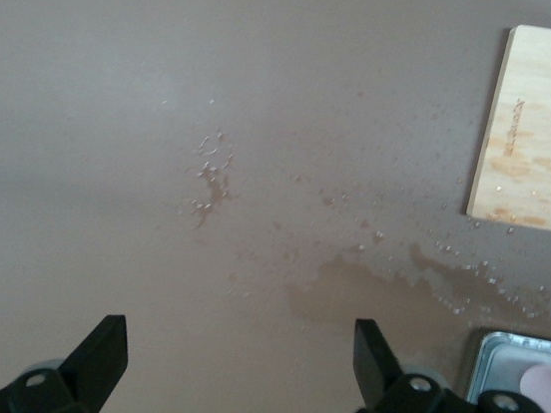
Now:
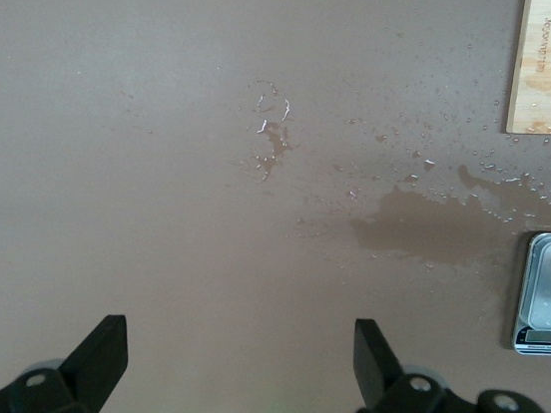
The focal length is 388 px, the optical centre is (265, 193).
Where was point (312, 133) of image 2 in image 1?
[255, 185]
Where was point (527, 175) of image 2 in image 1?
[486, 264]
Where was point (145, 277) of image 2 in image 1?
[59, 311]
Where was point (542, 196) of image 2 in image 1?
[501, 289]
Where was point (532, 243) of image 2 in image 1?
[483, 342]
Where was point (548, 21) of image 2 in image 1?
[520, 102]
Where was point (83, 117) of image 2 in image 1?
[18, 133]
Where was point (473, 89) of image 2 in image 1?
[434, 162]
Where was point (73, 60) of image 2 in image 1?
[16, 73]
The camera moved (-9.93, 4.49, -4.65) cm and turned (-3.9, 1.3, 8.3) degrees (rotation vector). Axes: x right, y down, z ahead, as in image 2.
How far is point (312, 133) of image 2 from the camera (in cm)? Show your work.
Match in image 1: (255, 185)
Lens distortion: small
With the camera's turn undone = (255, 185) rotated by (3.9, -1.3, -8.3) degrees = (243, 161)
Parallax in x = 243 − 312 = -69 px
Pixels from centre = 243 − 265 = -22 px
Depth = (focal length × move right − pixels from centre × move ahead) ÷ parallax = (388 × (-9.93) − (-22) × (-4.65)) ÷ (-69) = (-3852.84 − 102.3) ÷ (-69) = -3955.14 ÷ (-69) = 57.3 cm
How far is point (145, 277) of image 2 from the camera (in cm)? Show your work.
Match in image 1: (59, 311)
Lens distortion: small
With the camera's turn undone = (59, 311) rotated by (3.9, -1.3, -8.3) degrees = (69, 313)
Parallax in x = 69 − 145 = -76 px
Pixels from centre = 69 − 265 = -196 px
Depth = (focal length × move right − pixels from centre × move ahead) ÷ parallax = (388 × (-9.93) − (-196) × (-4.65)) ÷ (-76) = (-3852.84 − 911.4) ÷ (-76) = -4764.24 ÷ (-76) = 62.7 cm
